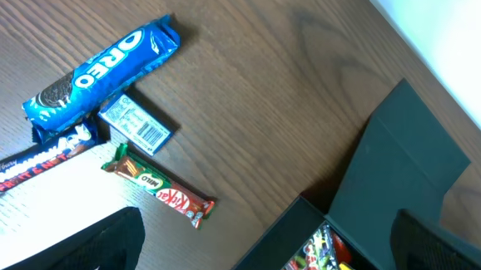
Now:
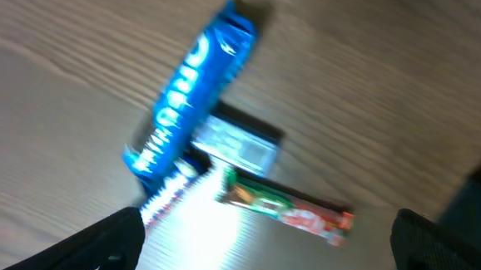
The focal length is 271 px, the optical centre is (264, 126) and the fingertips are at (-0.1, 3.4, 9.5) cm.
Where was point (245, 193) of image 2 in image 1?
[132, 166]
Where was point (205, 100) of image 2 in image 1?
[122, 80]
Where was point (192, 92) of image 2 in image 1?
[114, 69]
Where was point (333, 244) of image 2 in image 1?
[195, 227]
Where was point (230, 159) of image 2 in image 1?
[129, 135]
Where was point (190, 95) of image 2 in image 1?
[112, 71]
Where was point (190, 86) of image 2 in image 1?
[114, 64]
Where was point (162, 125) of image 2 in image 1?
[77, 86]
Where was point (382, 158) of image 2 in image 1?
[249, 165]
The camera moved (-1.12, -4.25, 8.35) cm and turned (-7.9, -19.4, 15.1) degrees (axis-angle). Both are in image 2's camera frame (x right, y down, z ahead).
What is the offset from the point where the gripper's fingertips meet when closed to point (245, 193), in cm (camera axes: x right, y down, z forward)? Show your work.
Same point in image 1: (132, 166)
Lens distortion: small
With the camera's turn undone = (132, 166) rotated by (7.9, 19.4, -15.1) degrees = (241, 145)
Disparity in y = 145 - 193 = -48 px
Pixels from centre = 145 - 126 = 19 px
Depth = (focal length · move down - pixels from centre · move ahead) / disparity = (271 · (-4.25) - 19 · 8.35) / (-48) = (-1151.75 - 158.65) / (-48) = -1310.4 / (-48) = 27.3 cm
Right of the camera = (x - centre x) · depth / focal length = (245 - 264) · 27.3 / 271 = -1.9 cm
Down from the camera = (y - centre y) · depth / focal length = (193 - 126) · 27.3 / 271 = 6.7 cm
Offset = (right, down, depth) - fingertips = (-1.9, 6.7, 27.3) - (-0.1, 3.4, 9.5) = (-1.8, 3.3, 17.8) cm
Would closing now pinch that exact spot? no
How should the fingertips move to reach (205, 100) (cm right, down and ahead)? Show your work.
Same point in image 1: (122, 80)
Lens distortion: small
With the camera's turn undone = (122, 80) rotated by (7.9, 19.4, -15.1) degrees = (211, 72)
Disparity in y = 72 - 100 = -28 px
Pixels from centre = 72 - 126 = -54 px
Depth = (focal length · move down - pixels from centre · move ahead) / disparity = (271 · (-4.25) - (-54) · 8.35) / (-28) = (-1151.75 - (-450.9)) / (-28) = -700.85 / (-28) = 25.0 cm
Right of the camera = (x - centre x) · depth / focal length = (205 - 264) · 25.0 / 271 = -5.4 cm
Down from the camera = (y - centre y) · depth / focal length = (100 - 126) · 25.0 / 271 = -2.4 cm
Offset = (right, down, depth) - fingertips = (-5.4, -2.4, 25.0) - (-0.1, 3.4, 9.5) = (-5.3, -5.8, 15.5) cm
Would closing now pinch that exact spot? no
